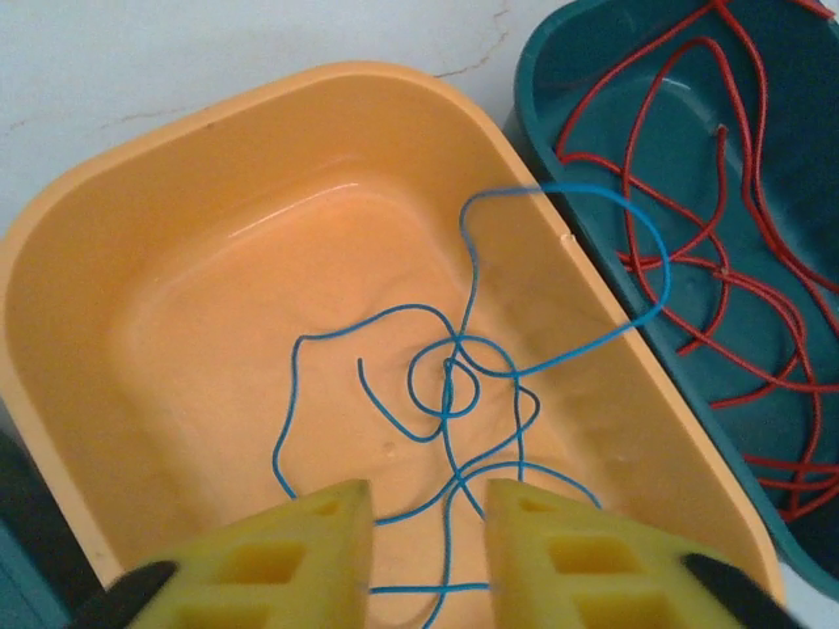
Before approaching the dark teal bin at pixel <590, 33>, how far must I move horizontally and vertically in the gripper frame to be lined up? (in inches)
2.7 in right; 3.3 in up
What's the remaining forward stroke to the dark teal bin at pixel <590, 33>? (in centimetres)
17.3 cm
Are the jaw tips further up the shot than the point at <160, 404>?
no
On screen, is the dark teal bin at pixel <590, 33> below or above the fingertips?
above
